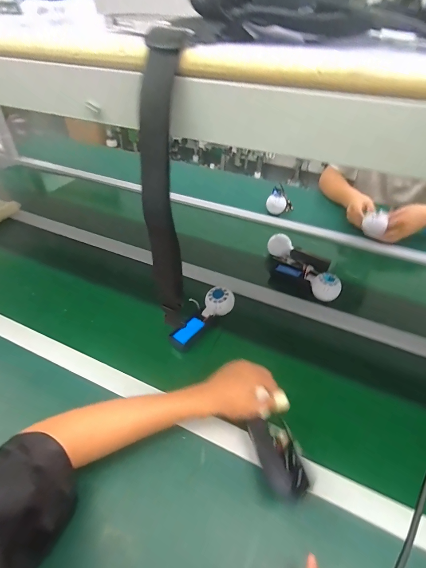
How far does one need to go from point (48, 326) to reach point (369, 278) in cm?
95.3

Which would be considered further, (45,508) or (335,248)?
(335,248)

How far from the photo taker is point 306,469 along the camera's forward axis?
16.10 inches

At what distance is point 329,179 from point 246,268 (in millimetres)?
471

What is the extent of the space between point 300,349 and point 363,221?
0.394m

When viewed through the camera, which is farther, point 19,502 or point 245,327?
point 245,327

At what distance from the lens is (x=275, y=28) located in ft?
0.814

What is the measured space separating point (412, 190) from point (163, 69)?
1088mm

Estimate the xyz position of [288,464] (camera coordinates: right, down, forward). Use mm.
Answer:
(104, 249, 423)

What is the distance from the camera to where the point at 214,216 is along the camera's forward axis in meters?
0.843

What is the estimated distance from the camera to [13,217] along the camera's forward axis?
0.971 m

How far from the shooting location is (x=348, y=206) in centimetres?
94.9

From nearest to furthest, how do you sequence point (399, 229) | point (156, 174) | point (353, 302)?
point (156, 174) < point (399, 229) < point (353, 302)

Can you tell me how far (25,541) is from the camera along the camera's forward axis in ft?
1.000

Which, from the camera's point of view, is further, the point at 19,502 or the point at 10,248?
the point at 10,248

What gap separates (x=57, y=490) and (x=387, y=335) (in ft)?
2.304

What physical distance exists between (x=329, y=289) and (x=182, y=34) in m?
0.609

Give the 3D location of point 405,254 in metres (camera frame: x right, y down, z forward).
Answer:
(0.522, -0.081, 0.831)

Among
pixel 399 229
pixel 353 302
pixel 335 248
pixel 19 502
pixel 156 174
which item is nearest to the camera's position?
pixel 156 174

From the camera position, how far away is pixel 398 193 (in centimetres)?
105.7

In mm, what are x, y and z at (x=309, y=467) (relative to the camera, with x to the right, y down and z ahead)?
(128, 245, 409)

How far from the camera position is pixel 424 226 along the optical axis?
86.0 cm

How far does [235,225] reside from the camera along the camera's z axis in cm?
86.0
